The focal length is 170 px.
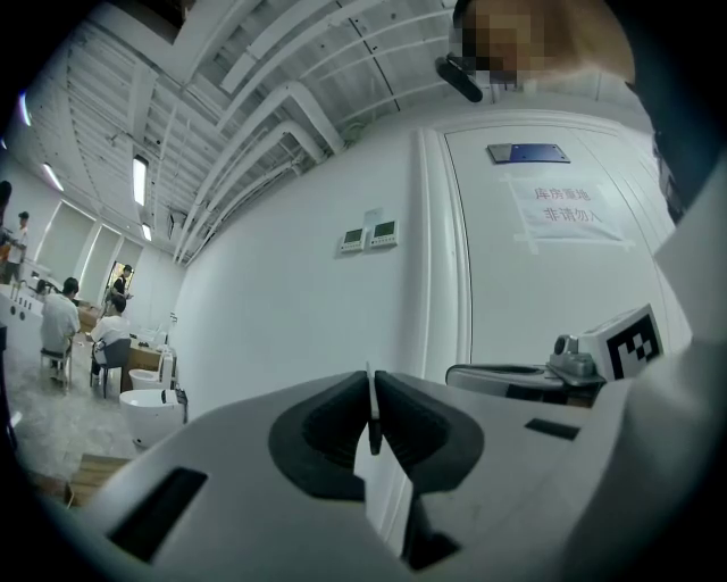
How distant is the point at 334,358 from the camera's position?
43.8 cm

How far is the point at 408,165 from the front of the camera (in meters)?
0.560

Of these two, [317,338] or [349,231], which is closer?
[317,338]

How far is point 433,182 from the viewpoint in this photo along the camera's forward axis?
1.490 ft

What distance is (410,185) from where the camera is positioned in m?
0.517

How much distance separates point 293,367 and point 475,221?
67.4cm

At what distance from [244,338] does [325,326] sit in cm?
51.1

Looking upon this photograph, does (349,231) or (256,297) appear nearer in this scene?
(349,231)

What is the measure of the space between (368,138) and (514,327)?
3.682 ft

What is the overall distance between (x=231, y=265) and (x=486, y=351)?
1.560m

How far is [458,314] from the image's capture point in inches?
12.97

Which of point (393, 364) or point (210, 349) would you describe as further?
point (210, 349)

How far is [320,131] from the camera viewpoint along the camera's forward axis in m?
0.751

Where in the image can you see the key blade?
[373,410]

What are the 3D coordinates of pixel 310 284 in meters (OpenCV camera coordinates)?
(-0.193, -0.015, 0.580)

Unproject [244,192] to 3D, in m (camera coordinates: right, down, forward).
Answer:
(-1.042, -0.827, 1.180)

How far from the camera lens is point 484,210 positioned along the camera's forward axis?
37.6 cm

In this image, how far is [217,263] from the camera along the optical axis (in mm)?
1413
